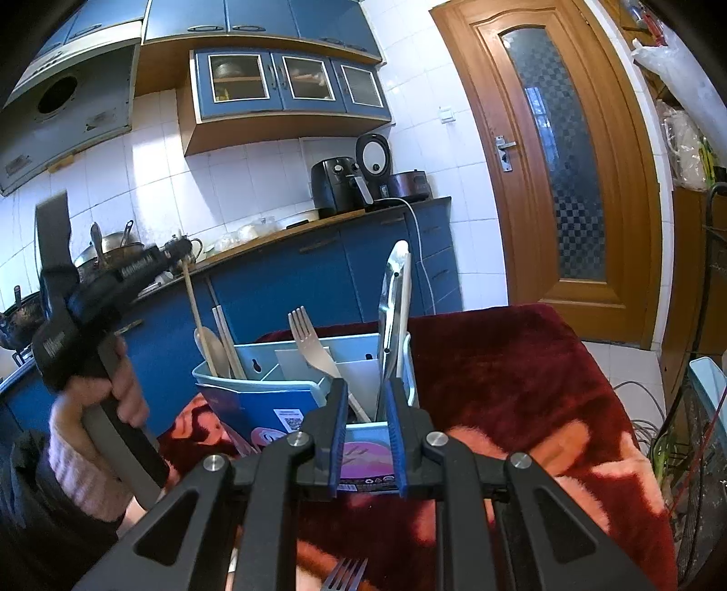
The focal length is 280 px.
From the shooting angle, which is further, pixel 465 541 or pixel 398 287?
pixel 398 287

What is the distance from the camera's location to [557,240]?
1.042 meters

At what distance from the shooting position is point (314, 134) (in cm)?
127.8

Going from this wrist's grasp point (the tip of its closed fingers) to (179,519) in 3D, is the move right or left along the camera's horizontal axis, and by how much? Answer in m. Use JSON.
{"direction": "left", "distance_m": 0.049}

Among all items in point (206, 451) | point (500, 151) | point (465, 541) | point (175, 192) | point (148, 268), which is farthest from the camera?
point (500, 151)

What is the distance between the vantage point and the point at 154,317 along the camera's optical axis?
54.4 centimetres

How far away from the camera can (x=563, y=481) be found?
0.455ft

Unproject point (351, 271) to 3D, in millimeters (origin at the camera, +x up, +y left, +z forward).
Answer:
(158, 43, 978)

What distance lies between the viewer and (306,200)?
4.469ft

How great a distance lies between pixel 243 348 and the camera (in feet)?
0.851

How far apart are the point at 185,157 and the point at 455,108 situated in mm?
1319

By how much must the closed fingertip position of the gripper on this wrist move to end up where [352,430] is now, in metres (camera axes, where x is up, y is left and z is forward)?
(-0.037, 0.009, 0.039)

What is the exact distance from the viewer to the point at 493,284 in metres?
1.406

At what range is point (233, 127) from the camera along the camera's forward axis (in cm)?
84.7

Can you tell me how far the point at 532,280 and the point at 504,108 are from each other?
86.0cm

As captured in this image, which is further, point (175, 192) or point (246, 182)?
point (246, 182)

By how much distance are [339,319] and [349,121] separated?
1056 millimetres

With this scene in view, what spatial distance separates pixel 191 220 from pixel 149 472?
1.161m

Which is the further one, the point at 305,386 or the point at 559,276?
the point at 559,276

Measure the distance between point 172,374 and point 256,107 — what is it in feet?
3.269

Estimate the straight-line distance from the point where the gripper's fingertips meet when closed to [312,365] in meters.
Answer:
0.086

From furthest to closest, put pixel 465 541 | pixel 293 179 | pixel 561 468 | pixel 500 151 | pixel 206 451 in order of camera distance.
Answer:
pixel 293 179 > pixel 500 151 > pixel 206 451 > pixel 561 468 > pixel 465 541

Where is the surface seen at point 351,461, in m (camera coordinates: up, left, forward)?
(-0.101, 0.009, 0.175)

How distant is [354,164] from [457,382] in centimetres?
116.0

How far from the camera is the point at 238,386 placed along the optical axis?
7.22 inches

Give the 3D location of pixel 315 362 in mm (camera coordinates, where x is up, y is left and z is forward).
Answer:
(-35, 37, 207)

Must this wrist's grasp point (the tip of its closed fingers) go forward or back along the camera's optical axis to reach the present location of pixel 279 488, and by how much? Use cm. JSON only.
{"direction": "back", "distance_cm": 7.2}
